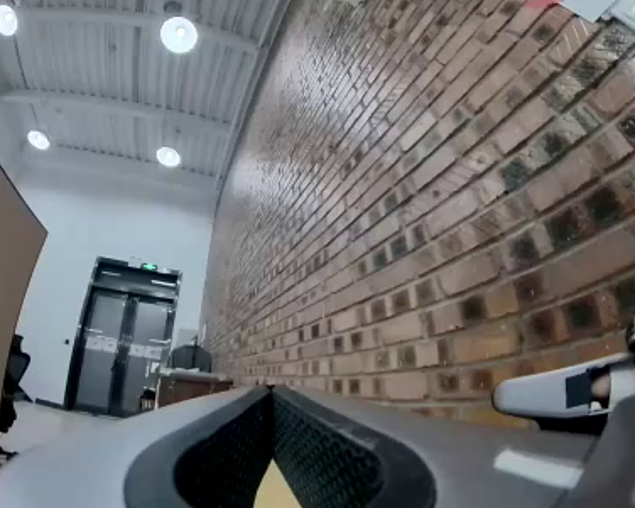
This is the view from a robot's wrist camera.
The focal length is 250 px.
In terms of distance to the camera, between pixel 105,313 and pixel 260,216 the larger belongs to pixel 105,313.
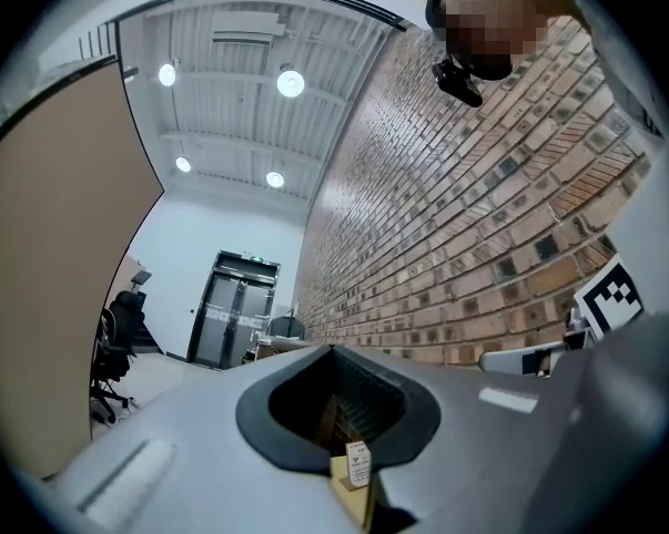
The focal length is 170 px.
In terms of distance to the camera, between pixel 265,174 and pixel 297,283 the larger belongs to pixel 265,174.
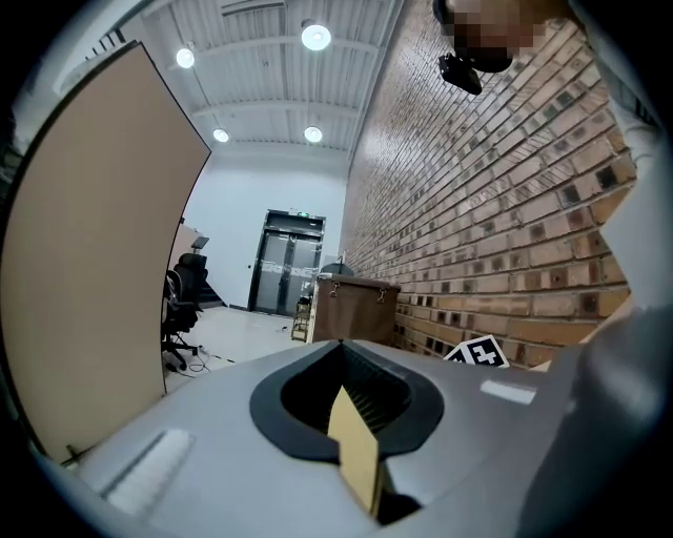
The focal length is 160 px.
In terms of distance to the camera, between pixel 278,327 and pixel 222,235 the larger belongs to pixel 222,235.
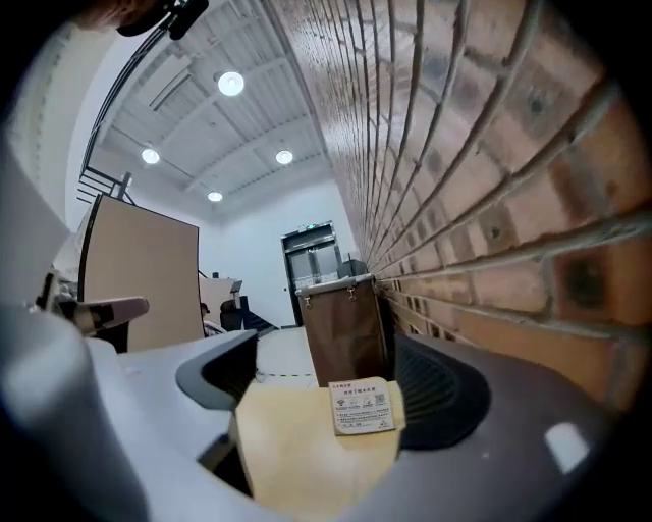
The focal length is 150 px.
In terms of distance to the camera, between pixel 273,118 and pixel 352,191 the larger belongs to pixel 273,118.
